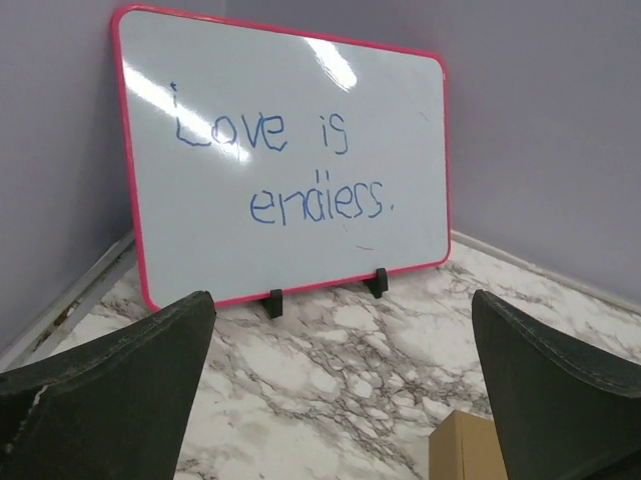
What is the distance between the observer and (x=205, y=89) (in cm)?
45.5

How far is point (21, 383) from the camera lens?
77 mm

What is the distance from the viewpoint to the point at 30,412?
70 millimetres

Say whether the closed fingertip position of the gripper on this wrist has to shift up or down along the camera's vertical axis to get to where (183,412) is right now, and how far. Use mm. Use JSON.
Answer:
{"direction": "down", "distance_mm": 29}

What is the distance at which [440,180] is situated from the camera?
24.27 inches

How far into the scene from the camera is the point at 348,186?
21.43 inches

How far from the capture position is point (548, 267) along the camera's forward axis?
2.493 feet

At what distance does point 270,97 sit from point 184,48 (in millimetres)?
97

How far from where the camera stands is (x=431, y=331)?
1.843 ft

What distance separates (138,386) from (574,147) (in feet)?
2.284

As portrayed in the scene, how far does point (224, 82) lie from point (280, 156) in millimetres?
96

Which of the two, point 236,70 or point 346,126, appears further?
point 346,126

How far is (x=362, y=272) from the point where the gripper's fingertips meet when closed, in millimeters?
417

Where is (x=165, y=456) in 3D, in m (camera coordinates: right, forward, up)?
(-0.040, 0.115, -0.056)

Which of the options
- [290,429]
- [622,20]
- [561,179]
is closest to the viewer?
[290,429]

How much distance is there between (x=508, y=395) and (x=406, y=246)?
492 millimetres

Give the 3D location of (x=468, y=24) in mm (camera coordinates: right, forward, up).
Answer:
(199, 566, 290)

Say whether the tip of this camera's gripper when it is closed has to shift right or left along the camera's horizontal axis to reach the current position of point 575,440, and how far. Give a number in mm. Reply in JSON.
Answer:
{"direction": "right", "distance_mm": 39}

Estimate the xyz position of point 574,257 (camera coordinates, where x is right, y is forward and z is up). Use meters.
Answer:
(0.457, 0.736, -0.031)

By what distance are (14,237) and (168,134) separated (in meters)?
0.159

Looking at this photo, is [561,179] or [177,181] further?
[561,179]

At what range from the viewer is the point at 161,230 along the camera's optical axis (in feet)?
1.459

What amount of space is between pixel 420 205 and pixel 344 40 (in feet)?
0.776

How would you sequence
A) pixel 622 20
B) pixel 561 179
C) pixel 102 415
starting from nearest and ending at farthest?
1. pixel 102 415
2. pixel 622 20
3. pixel 561 179

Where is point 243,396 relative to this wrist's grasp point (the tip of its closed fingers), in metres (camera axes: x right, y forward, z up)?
(-0.081, 0.281, -0.133)

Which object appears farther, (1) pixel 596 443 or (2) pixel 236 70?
(2) pixel 236 70

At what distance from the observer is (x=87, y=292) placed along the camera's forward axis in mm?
491
